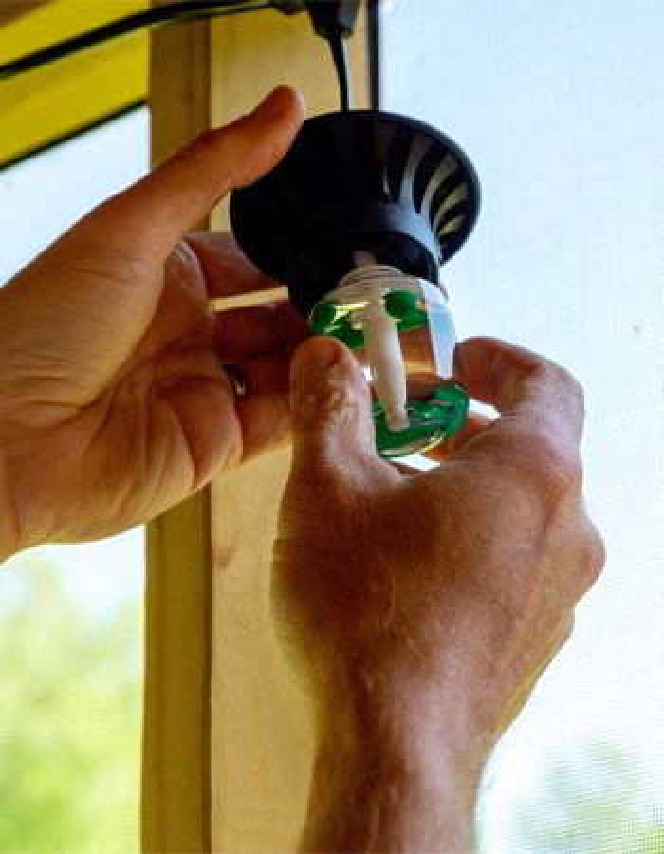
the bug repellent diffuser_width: 7.9 cm.
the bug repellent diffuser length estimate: 13.0 cm.
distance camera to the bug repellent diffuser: 64.5 cm.
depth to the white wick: 62.3 cm.
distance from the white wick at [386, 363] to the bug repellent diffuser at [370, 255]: 4.7 cm.
